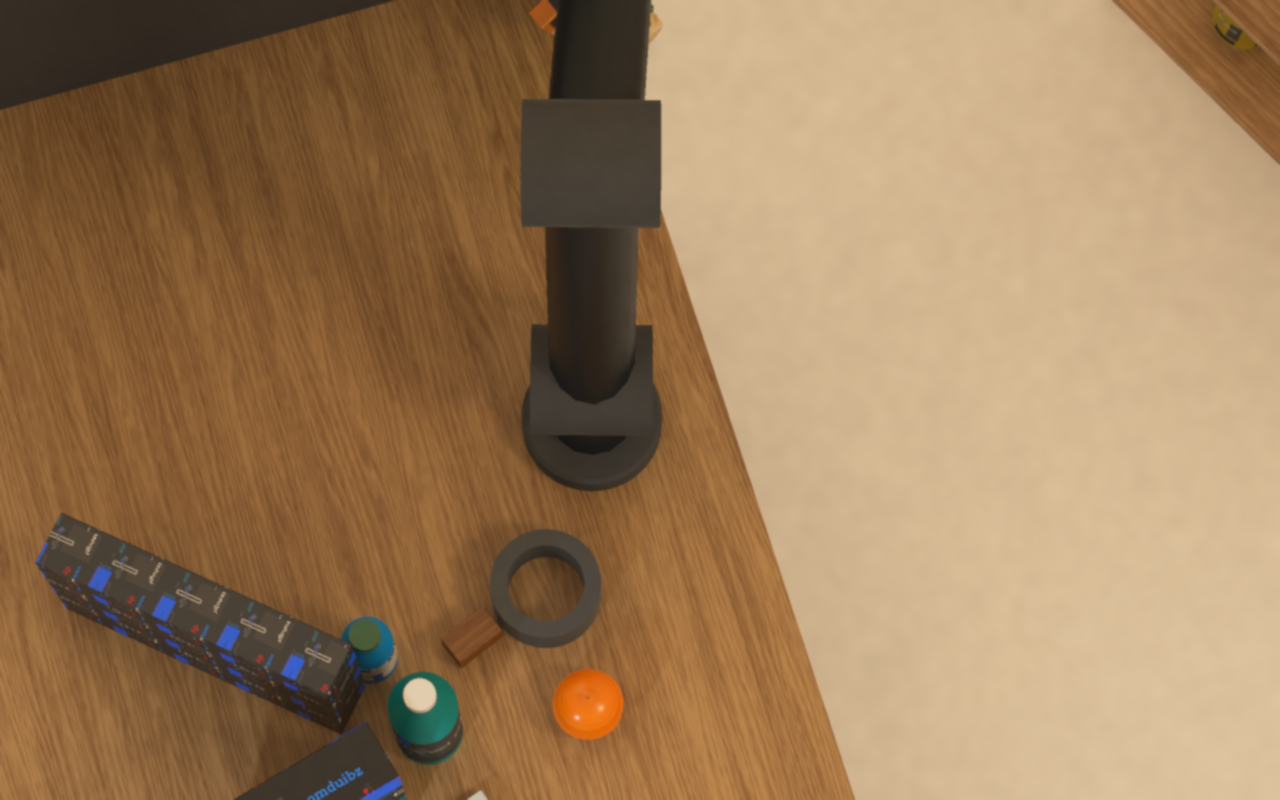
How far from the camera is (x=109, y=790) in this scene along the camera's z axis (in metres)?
3.188

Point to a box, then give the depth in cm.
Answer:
[202,623], 304.0 cm

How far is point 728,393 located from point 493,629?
40.63 inches

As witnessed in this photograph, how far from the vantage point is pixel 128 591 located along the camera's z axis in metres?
3.048

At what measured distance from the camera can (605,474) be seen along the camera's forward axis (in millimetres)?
3249

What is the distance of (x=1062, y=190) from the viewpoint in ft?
13.991

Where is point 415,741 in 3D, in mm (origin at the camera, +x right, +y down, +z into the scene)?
(-211, 321, 3085)

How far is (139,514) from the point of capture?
3268mm

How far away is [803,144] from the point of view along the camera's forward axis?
4.278 m

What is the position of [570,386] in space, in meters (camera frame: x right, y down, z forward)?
(-0.065, -0.013, 3.081)

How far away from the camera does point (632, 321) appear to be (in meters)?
3.000

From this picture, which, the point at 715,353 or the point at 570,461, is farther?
the point at 715,353

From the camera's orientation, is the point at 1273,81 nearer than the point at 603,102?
No

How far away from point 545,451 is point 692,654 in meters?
0.248

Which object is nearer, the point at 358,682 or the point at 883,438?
the point at 358,682

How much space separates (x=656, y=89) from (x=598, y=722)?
134.8 cm

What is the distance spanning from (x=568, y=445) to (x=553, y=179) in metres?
0.592

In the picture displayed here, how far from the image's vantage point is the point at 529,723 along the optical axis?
3.212 m
